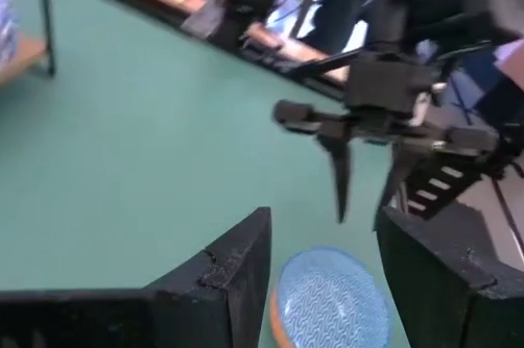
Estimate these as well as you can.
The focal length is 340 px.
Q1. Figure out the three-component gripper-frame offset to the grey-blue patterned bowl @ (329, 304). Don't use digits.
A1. Right: twenty-six millimetres; down: two hundred seven millimetres; forward: one hundred eighty-nine millimetres

